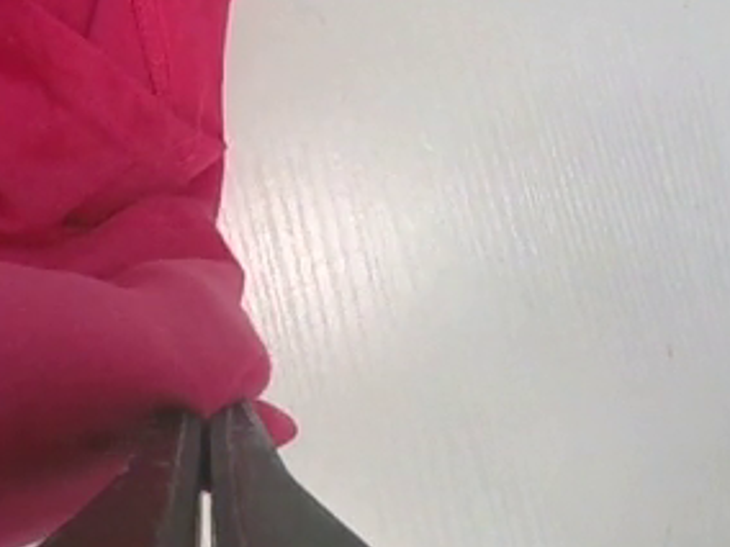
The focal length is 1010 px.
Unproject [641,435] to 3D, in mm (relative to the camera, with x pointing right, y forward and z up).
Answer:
(97, 374, -58)

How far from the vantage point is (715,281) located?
38.4 cm

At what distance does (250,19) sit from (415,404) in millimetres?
141

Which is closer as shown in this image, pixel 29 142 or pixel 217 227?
pixel 29 142

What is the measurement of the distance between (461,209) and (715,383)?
116 mm

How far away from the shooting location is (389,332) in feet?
1.134

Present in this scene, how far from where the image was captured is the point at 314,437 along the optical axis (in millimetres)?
337

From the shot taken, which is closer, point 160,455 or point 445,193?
point 160,455

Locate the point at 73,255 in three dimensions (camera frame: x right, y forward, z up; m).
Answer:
(-0.088, 0.293, 0.005)

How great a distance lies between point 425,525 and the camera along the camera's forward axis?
0.348 meters

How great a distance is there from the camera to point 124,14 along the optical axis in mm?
295

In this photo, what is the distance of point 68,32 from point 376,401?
15.7cm

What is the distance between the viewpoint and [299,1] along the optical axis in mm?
339

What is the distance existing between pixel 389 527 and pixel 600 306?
10.8 centimetres

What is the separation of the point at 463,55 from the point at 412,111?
0.090 feet

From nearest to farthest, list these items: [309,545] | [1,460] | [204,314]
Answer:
[309,545], [1,460], [204,314]

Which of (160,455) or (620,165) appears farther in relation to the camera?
(620,165)

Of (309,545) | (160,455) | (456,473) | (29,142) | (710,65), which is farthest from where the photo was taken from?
(710,65)

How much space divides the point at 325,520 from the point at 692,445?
309mm

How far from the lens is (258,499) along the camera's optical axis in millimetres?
101

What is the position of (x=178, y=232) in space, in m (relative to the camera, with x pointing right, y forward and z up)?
(-0.058, 0.308, 0.013)

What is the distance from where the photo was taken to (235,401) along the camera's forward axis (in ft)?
0.464

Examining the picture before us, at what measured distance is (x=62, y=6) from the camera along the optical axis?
0.963ft
